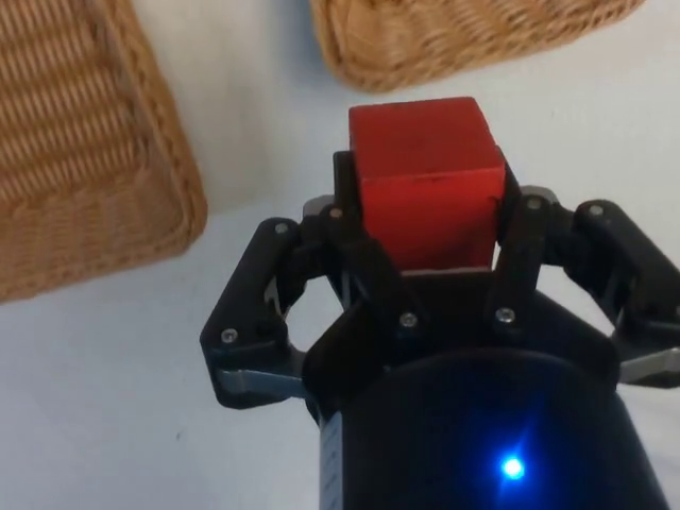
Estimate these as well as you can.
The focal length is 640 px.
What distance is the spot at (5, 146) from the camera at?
The photo places the spot at (5, 146) at a depth of 40.4 centimeters.
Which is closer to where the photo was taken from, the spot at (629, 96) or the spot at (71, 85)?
Of the spot at (629, 96) and the spot at (71, 85), the lower depth value goes to the spot at (71, 85).
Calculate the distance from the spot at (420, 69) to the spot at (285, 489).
Measured point to point, the spot at (420, 69) and the spot at (285, 489) are 48.3 centimeters apart.
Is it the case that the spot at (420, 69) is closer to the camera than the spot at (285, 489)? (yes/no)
yes
